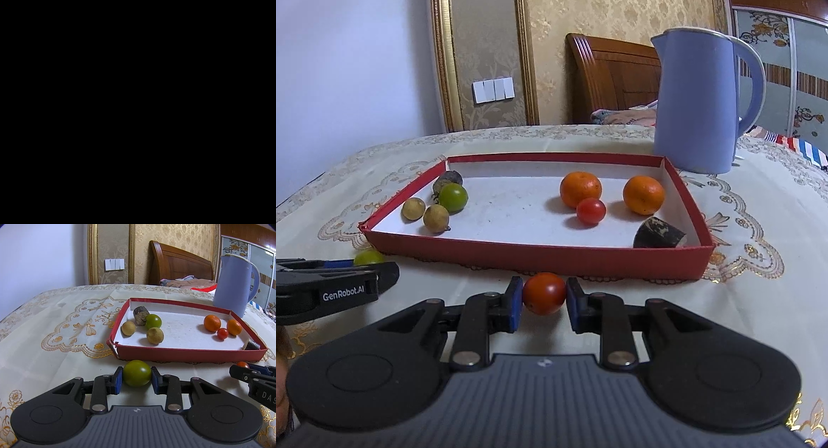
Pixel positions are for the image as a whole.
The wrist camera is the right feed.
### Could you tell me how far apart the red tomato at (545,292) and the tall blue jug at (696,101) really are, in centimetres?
36.6 cm

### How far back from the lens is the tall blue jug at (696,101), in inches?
12.7 in

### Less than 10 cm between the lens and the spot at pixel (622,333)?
Yes

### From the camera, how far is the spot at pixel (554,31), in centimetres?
102.1 cm

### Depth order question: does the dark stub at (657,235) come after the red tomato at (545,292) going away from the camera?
Yes

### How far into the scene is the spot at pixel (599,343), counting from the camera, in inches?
6.0 in

